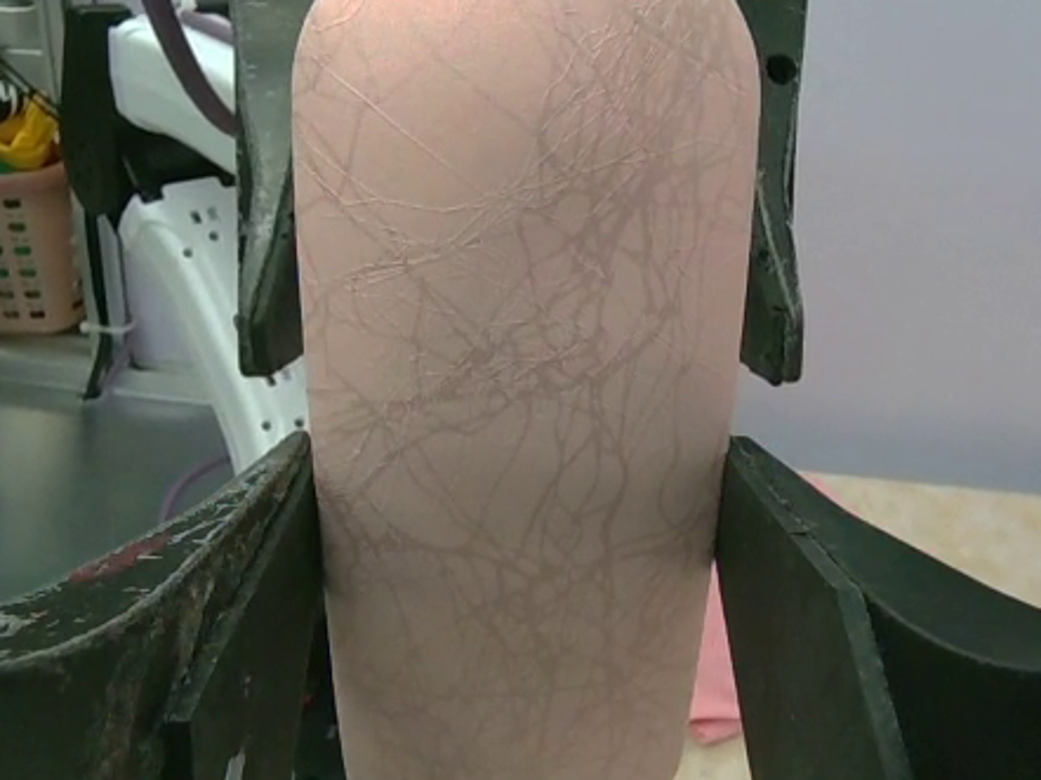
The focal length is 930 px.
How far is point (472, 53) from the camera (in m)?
0.10
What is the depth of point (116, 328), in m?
0.82
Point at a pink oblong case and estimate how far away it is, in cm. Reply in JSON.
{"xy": [528, 93], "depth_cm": 10.4}
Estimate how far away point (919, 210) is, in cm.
76.9
